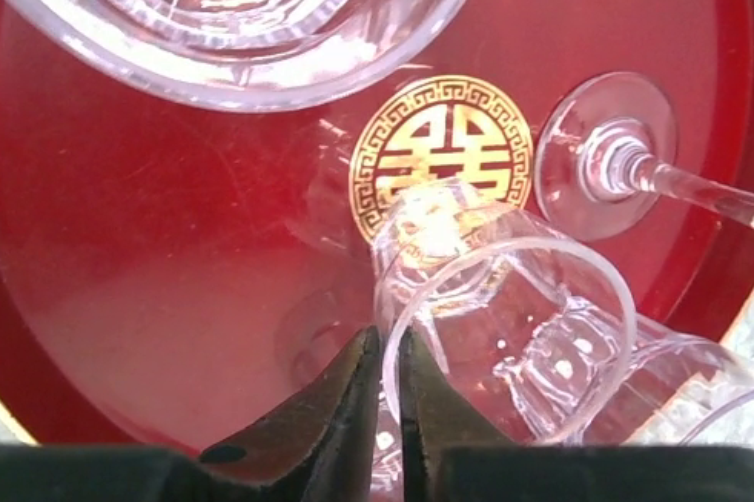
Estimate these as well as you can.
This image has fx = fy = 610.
Gripper aimed at the gold sign at (439, 155), within 7 millimeters?
a) Yes b) No
Answer:
b) No
How much approach distance remains between the fingertips and the gold sign at (439, 155)?
a) 280 millimeters b) 518 millimeters c) 82 millimeters d) 151 millimeters
Answer:
c) 82 millimeters
